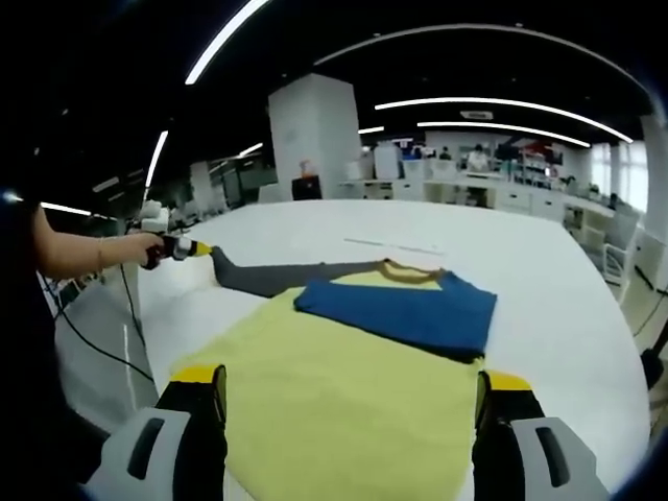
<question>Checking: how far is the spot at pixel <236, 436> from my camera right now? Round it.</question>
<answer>0.15 meters or so.</answer>
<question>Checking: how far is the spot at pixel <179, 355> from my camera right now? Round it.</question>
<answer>0.26 meters or so.</answer>
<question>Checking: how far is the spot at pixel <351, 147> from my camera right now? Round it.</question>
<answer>3.17 meters or so.</answer>
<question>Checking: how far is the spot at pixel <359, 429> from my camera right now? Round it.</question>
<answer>0.16 meters or so.</answer>
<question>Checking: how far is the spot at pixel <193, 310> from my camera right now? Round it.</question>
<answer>0.37 meters or so.</answer>
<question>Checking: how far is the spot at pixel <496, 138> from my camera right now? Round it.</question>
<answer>4.41 meters or so.</answer>
